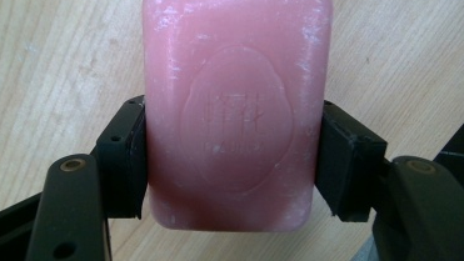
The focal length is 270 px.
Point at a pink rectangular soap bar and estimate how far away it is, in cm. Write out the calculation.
Pixel: (237, 33)
Edge pixels: (147, 104), (322, 106)
Size in the image = √((322 - 147)² + (106 - 104)²) = 175 px
Physical size ≈ 4.8 cm
Distance = focal length · physical size / size in the image = 270 · 4.8 / 175 = 7.4 cm
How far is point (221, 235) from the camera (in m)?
0.153
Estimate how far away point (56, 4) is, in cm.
12.1
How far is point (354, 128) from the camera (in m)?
0.072
